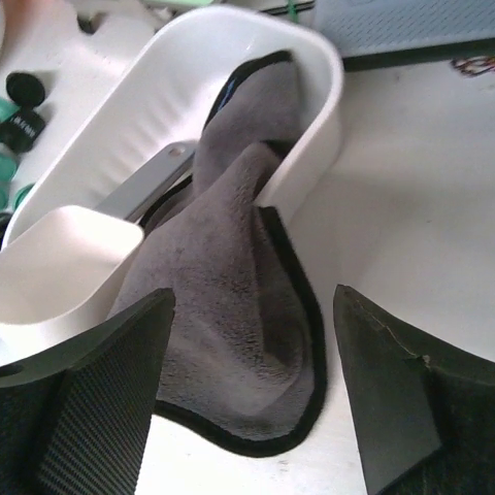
What's the sideways correction so the jaws line up with the grey cloth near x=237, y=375?
left: 2 mm
depth from camera for the grey cloth
197 mm
